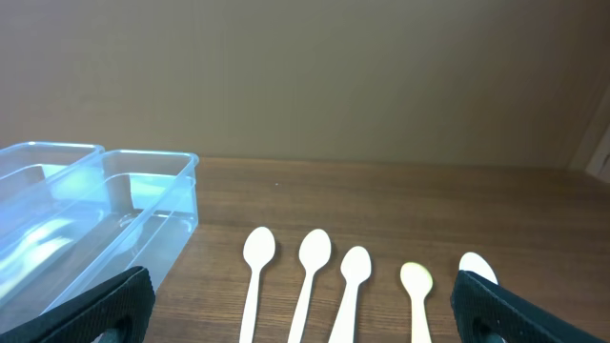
- jaw tips to the container at (58, 265) forward along the gripper's pointing direction: 20.1 cm
- the container at (58, 265) left/right from fingers: left: 28.2 cm
